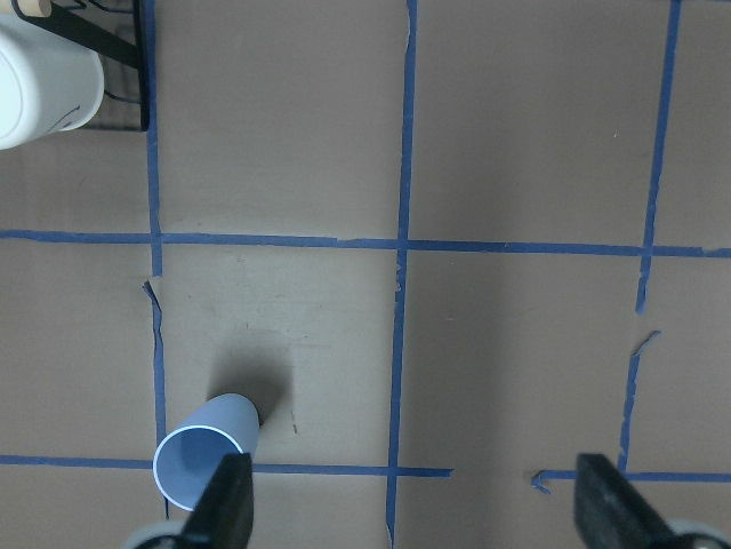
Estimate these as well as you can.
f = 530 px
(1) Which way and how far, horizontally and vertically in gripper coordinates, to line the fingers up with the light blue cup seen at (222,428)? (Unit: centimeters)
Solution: Go 14.0 centimeters to the left and 10.5 centimeters down.
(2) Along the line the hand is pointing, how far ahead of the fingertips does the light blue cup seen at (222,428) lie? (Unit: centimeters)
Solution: The light blue cup seen at (222,428): 28.3 centimeters.
